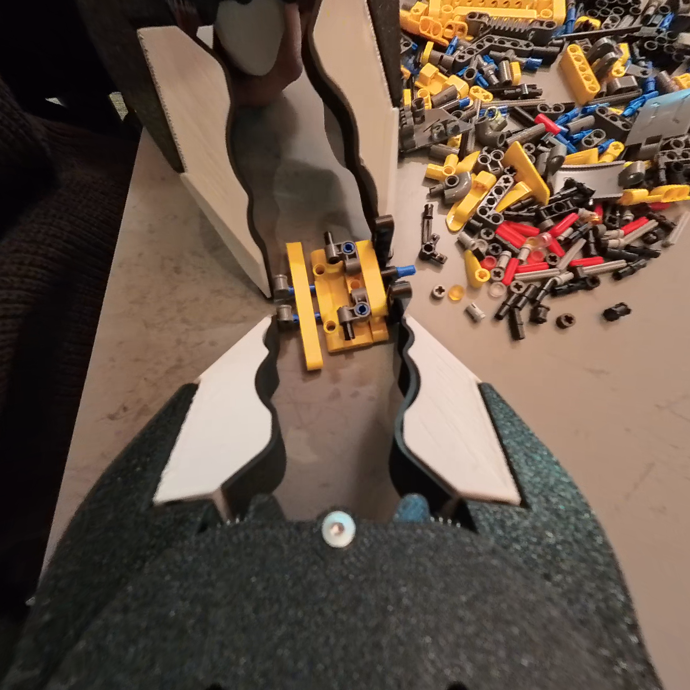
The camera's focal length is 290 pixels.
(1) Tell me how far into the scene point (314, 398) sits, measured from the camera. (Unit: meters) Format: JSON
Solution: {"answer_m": 0.148}
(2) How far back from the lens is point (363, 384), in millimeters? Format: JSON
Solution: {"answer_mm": 149}
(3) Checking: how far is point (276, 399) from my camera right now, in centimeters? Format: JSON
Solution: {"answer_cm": 14.9}
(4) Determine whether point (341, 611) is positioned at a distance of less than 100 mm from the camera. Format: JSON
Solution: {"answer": true}
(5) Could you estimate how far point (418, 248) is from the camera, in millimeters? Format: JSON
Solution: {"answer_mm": 165}
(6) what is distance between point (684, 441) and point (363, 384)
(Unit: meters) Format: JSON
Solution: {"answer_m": 0.155}
